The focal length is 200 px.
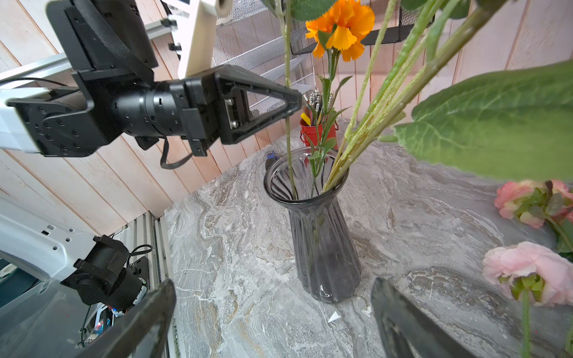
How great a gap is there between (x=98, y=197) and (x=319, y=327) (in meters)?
0.699

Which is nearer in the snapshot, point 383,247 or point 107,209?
point 383,247

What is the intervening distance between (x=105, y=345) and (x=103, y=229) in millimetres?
787

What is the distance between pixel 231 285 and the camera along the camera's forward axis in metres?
0.395

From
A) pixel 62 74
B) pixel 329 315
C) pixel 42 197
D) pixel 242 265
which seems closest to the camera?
pixel 329 315

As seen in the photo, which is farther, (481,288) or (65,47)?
(481,288)

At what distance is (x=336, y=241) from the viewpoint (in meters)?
0.248

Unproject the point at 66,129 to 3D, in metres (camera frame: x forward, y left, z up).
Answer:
(0.203, 0.211, 0.044)

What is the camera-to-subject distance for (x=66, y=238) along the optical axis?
0.328 metres

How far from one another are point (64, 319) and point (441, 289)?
758mm

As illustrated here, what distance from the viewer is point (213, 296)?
15.24 inches

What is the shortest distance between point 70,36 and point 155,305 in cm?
22.0

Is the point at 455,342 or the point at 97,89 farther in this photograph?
the point at 97,89

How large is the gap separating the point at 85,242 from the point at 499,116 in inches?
20.17

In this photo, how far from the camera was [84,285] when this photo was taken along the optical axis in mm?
341

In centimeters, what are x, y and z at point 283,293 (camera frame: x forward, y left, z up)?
(35.2, -1.5, -19.2)

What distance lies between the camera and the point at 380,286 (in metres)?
0.089

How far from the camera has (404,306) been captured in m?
0.073

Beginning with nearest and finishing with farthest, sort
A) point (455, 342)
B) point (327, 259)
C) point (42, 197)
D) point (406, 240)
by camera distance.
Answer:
point (455, 342) → point (327, 259) → point (406, 240) → point (42, 197)

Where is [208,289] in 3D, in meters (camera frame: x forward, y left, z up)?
(0.403, 0.134, -0.213)

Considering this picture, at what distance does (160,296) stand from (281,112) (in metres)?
0.163

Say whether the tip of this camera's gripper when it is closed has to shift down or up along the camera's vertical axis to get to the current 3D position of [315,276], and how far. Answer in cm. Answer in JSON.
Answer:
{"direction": "down", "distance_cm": 8.2}

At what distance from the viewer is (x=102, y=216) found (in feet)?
2.084

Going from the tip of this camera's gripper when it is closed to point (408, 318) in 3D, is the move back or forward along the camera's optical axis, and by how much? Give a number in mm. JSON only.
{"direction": "back", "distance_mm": 24}

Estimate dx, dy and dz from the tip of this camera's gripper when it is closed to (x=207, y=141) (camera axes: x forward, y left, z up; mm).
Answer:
(92, 64, 81)

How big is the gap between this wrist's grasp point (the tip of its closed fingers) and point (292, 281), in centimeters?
29.8

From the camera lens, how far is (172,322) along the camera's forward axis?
375 mm
